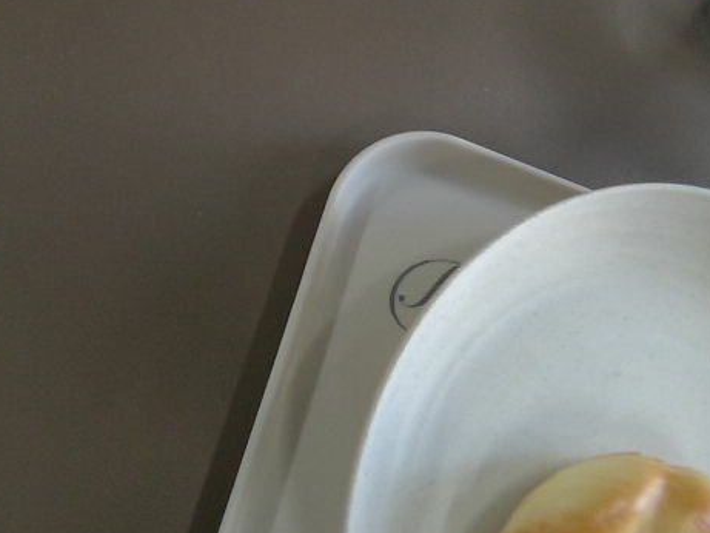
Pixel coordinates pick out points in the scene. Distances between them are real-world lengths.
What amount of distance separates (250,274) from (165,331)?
2.9 cm

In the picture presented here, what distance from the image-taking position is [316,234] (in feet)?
0.710

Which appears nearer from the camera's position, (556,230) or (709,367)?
(556,230)

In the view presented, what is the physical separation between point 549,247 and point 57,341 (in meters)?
0.137

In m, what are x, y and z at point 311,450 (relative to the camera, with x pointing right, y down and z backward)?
(-0.012, 0.052, -0.206)

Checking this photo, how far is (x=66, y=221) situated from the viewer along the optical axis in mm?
202

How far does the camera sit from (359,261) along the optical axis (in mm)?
218

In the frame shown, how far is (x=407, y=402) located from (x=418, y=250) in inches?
2.08

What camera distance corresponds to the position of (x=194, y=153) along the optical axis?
8.41 inches

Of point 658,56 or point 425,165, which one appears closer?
point 425,165

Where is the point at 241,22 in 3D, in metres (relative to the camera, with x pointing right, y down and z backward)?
(-0.036, -0.077, -0.223)

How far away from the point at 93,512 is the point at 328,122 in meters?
0.131

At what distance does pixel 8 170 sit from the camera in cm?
20.0

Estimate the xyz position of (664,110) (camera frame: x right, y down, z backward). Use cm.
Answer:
(11.2, -5.7, -25.7)

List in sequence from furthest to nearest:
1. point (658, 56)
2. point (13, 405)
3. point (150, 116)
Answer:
1. point (658, 56)
2. point (150, 116)
3. point (13, 405)

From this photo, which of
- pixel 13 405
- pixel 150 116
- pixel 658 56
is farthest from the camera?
pixel 658 56

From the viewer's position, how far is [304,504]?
20.4 cm

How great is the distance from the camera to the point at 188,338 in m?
0.205

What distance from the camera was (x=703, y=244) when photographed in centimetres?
21.0

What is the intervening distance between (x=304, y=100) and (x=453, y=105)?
0.165 feet

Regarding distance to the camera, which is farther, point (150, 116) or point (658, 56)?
point (658, 56)

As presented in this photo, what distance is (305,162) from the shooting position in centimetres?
22.1

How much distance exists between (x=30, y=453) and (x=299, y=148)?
11.4 cm
